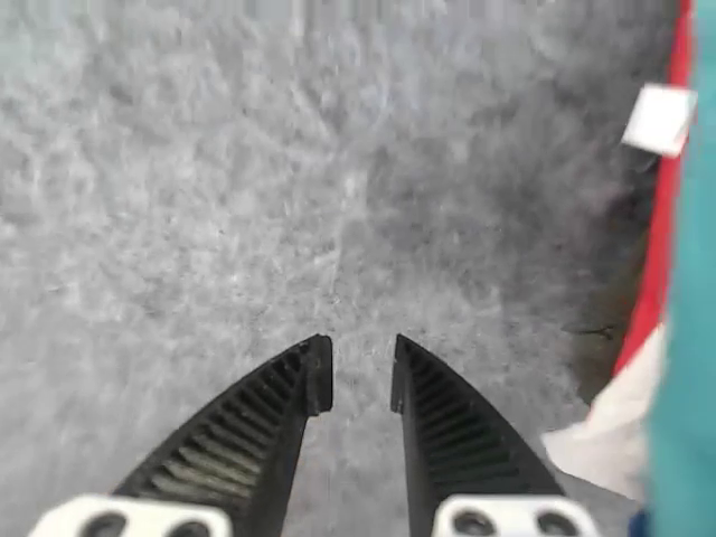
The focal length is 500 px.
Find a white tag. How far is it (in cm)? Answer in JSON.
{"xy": [657, 129], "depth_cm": 12.3}
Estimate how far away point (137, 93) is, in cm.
12.8
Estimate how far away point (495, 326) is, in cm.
15.4
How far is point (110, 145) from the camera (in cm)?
13.3
